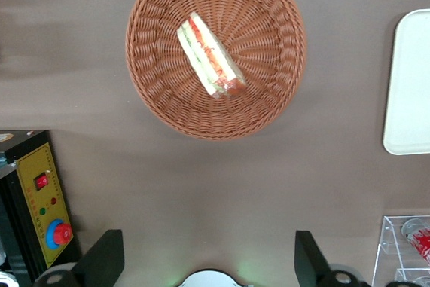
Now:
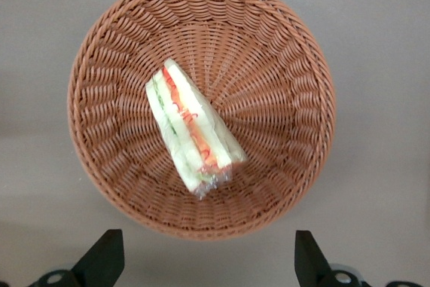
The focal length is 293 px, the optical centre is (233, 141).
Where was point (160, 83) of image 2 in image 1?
[188, 29]
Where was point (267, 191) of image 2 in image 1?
[260, 108]
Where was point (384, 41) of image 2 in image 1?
out of view
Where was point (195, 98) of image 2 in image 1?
[212, 38]
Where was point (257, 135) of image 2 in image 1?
[254, 68]
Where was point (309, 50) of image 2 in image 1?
[289, 5]
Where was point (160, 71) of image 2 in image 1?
[186, 21]
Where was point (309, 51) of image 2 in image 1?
[288, 6]
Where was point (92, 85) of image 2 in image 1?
[141, 30]
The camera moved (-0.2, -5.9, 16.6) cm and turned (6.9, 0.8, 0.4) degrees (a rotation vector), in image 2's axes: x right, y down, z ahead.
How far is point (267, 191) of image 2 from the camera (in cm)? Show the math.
Same point in image 1: (260, 108)
Lens distortion: small
With the camera's turn undone = (260, 108) rotated by (-6.9, -0.8, -0.4) degrees = (256, 143)
Parallax in y = 143 − 191 = -48 px
Pixels from centre = 143 − 141 = 2 px
Depth = (focal length × move down − pixels from centre × move ahead) ÷ parallax = (293 × (-5.9) − 2 × 16.6) ÷ (-48) = (-1728.7 − 33.2) ÷ (-48) = -1761.9 ÷ (-48) = 36.7 cm
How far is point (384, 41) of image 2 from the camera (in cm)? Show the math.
Same point in image 1: out of view, so can't triangulate
Estimated depth ≈ 35.0 cm
